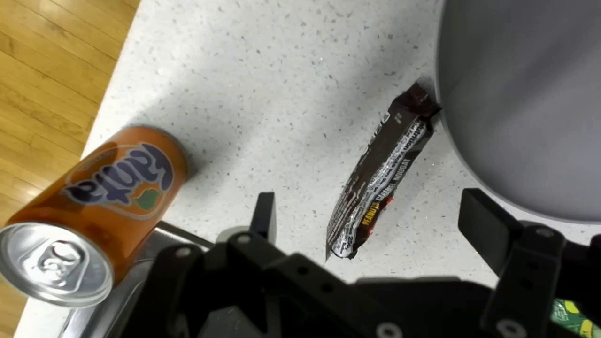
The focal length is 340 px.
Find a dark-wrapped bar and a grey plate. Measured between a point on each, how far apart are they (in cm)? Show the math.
Dark-wrapped bar: pixel (382, 173), depth ≈ 21.4 cm
Grey plate: pixel (526, 117), depth ≈ 21.7 cm
Difference in the image plane ≈ 9.9 cm
Depth difference = 21.7 - 21.4 = 0.3 cm
Distance = √(difference in the image plane² + depth difference²) = √(9.9² + 0.3²) = 9.9 cm
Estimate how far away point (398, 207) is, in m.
0.260
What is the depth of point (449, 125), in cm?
21.3
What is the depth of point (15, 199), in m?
1.367
